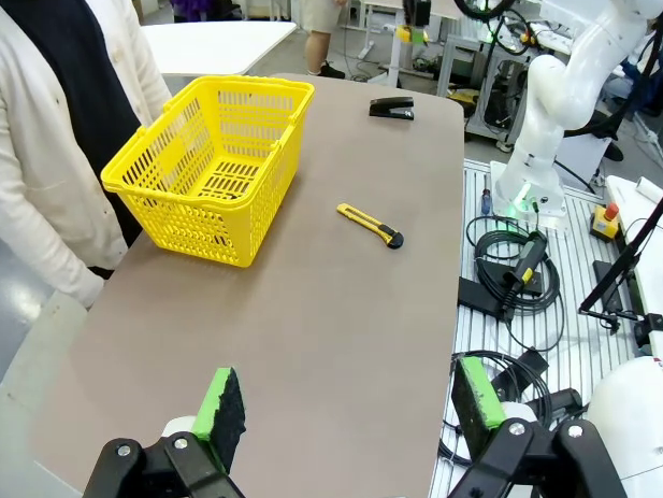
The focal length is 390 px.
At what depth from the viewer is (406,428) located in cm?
48.8

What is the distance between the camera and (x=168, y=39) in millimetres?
1427

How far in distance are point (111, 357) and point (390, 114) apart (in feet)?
2.784

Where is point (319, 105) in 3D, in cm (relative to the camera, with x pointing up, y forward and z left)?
(38.5, 100.2, 3.2)

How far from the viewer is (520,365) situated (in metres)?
0.663

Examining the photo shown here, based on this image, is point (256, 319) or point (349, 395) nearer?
point (349, 395)

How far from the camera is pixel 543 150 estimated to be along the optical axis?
2.757 ft

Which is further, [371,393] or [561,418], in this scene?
[561,418]

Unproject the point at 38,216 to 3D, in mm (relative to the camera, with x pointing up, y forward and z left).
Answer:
(56, 526, 498)

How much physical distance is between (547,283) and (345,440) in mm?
627

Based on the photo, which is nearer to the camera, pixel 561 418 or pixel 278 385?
pixel 278 385

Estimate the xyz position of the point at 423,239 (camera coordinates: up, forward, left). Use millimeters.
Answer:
(18, 706, -171)

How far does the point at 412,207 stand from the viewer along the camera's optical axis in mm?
760

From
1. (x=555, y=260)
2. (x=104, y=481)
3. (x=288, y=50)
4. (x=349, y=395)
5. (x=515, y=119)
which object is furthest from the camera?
(x=288, y=50)

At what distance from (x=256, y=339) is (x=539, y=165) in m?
0.788

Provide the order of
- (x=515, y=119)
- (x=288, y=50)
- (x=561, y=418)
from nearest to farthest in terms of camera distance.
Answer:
(x=561, y=418)
(x=515, y=119)
(x=288, y=50)

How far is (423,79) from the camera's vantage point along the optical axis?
307.5 centimetres

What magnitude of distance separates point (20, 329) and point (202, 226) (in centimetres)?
169.6

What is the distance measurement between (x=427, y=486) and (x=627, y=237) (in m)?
0.865

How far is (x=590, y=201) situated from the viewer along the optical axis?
1021 millimetres

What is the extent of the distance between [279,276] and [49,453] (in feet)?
1.591

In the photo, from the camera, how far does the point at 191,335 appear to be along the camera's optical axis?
1.858 feet

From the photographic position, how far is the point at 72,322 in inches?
59.64
